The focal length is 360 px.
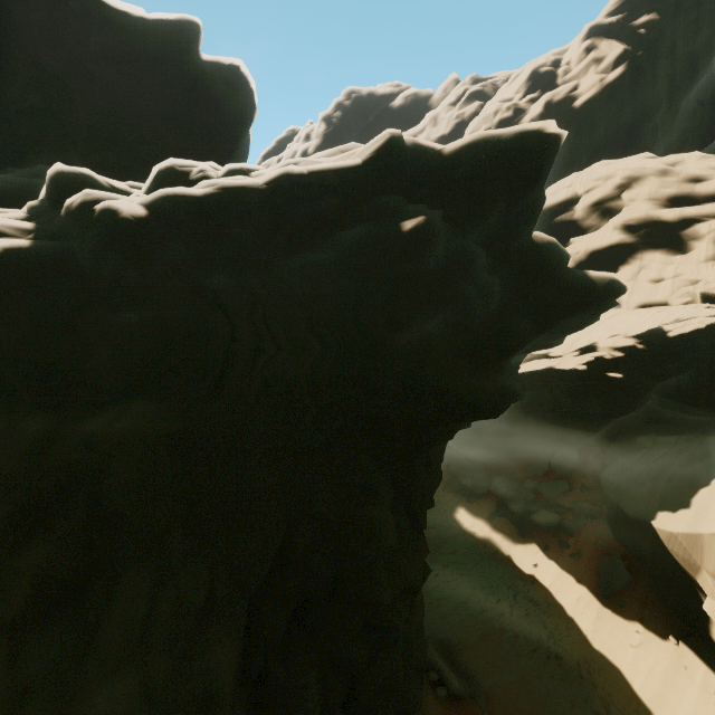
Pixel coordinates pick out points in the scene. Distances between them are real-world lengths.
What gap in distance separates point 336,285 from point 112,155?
32.6m

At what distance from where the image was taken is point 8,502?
20.5ft

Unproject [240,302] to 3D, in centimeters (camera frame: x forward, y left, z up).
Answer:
(929, 303, 144)

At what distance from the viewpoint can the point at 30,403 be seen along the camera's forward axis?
7.57 m

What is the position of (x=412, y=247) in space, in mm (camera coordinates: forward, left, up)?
(7281, -1126, 2241)

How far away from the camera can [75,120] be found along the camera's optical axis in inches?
1085

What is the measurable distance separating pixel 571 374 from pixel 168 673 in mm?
19216

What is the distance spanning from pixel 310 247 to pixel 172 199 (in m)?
3.19

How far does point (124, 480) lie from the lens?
7.24 meters

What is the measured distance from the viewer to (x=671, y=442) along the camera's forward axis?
2092 centimetres

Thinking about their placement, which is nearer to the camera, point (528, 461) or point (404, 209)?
point (404, 209)

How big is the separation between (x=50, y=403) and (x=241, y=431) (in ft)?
13.2

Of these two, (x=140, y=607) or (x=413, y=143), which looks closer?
(x=140, y=607)

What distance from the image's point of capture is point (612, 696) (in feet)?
43.3

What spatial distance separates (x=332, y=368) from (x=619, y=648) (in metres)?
17.2

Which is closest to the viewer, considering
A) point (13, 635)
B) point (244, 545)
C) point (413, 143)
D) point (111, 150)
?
point (13, 635)

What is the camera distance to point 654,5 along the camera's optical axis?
4112cm

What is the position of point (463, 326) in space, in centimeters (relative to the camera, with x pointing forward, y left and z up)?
(866, -256, 74)

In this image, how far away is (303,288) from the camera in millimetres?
8578

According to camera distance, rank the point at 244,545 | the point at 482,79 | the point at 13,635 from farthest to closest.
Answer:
the point at 482,79, the point at 244,545, the point at 13,635

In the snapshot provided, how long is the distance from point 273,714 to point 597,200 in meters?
35.5

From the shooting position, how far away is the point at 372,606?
8.01 m

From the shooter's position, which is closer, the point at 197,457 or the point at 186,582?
the point at 186,582
